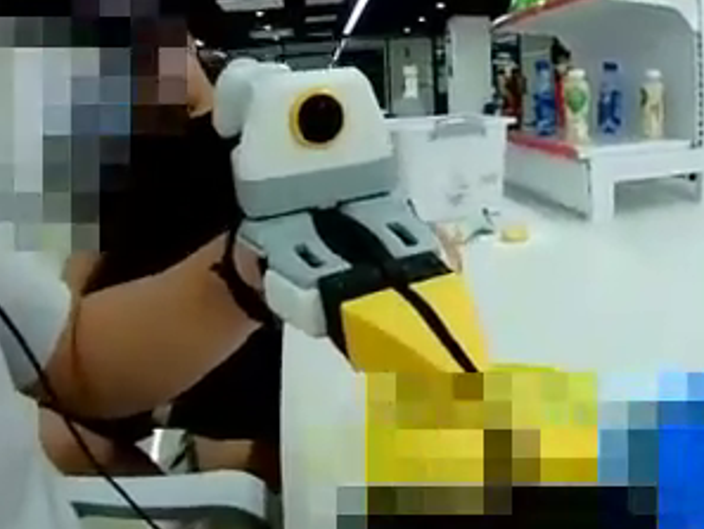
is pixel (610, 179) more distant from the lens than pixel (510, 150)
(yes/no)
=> No.
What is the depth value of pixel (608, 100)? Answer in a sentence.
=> I'd estimate 1.22 m.
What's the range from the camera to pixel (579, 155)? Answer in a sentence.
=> It's 0.96 m away.
